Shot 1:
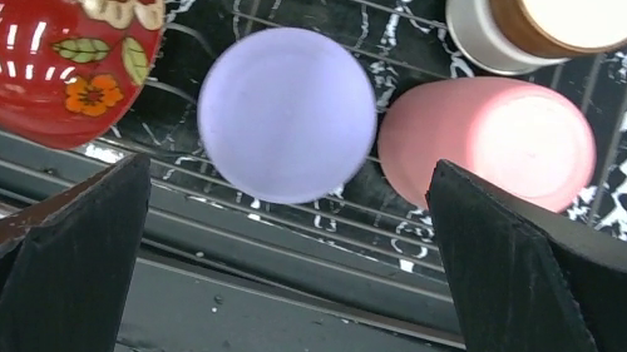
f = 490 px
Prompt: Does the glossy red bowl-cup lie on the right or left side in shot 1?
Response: left

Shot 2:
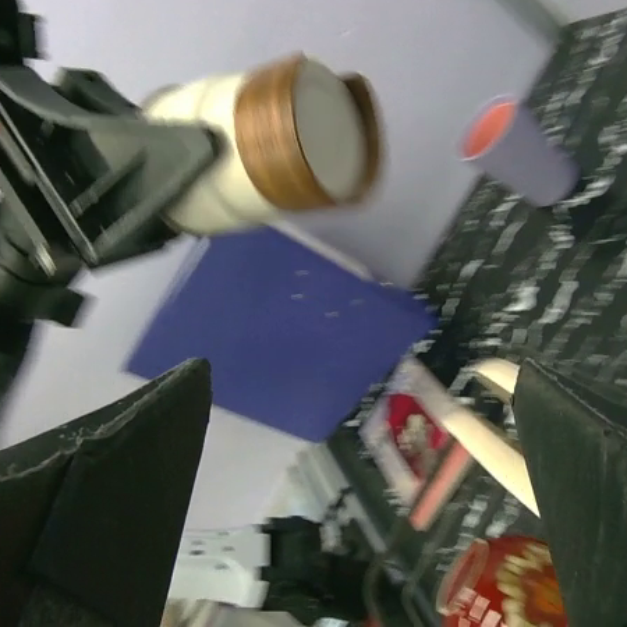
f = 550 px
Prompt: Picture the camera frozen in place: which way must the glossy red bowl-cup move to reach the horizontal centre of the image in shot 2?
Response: left

